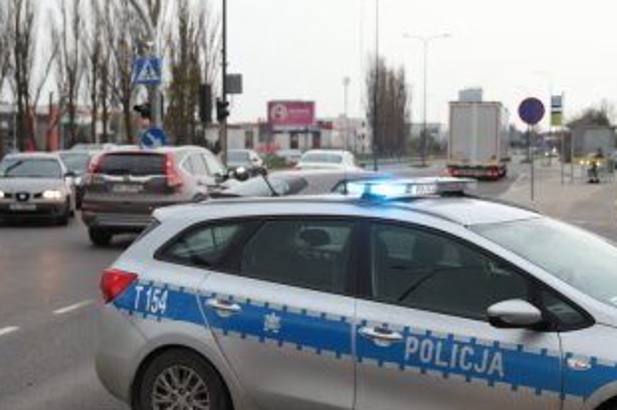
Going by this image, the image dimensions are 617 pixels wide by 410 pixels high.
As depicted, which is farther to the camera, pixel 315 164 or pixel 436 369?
pixel 315 164

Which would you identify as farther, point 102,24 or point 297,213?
point 102,24

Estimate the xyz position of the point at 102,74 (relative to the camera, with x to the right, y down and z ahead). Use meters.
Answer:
(-12.49, -7.88, 71.90)

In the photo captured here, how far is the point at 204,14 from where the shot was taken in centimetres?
6889

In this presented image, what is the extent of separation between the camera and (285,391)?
20.3ft

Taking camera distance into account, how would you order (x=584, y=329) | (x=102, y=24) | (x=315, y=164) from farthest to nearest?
(x=102, y=24) > (x=315, y=164) > (x=584, y=329)

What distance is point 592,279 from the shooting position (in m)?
5.91

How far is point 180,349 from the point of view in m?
6.62

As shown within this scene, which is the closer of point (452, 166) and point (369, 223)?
point (369, 223)

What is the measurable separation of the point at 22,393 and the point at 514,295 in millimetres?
4185

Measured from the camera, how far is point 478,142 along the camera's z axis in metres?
52.0

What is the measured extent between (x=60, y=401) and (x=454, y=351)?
352 cm

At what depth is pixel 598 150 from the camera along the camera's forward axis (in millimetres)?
64457

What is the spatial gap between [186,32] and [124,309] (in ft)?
202

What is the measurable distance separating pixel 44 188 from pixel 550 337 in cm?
2124

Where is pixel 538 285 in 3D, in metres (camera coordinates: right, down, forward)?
(1.09, 0.38, 5.64)

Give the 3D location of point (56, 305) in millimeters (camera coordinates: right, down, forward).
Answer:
(-2822, 1126, 13170)

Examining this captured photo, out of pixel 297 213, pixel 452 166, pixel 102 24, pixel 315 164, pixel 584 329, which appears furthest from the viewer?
pixel 102 24

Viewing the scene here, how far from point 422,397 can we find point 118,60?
66825 millimetres

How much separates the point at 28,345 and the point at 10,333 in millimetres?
755

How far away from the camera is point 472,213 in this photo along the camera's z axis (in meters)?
6.32

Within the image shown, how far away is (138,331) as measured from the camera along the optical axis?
674 cm

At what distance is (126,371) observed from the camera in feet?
22.3
